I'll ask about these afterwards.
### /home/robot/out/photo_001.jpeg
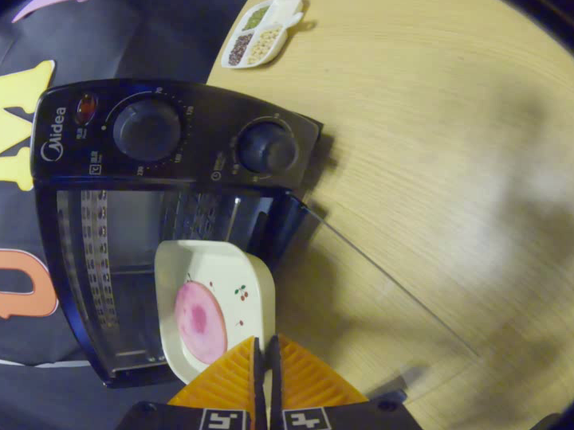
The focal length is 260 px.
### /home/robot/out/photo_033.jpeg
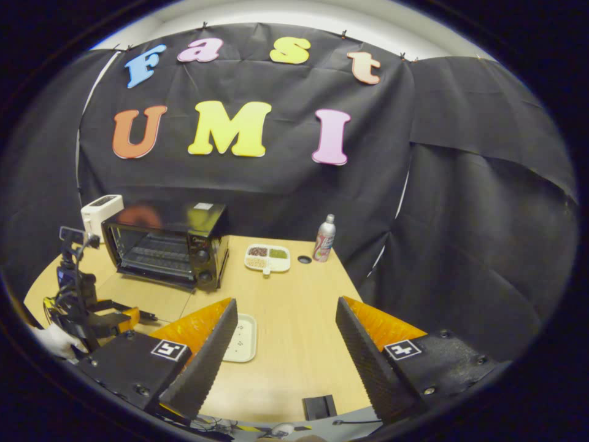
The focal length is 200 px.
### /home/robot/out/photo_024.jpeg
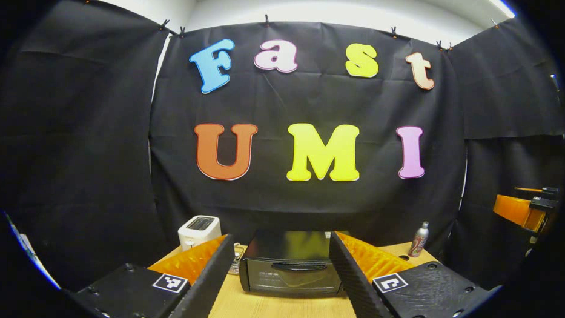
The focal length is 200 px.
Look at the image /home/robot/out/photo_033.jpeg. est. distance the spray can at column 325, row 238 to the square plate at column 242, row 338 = 0.474m
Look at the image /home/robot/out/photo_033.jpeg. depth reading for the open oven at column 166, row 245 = 0.570m
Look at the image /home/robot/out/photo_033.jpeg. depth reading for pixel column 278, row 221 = 0.914m
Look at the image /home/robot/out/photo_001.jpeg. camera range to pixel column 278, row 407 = 0.067m
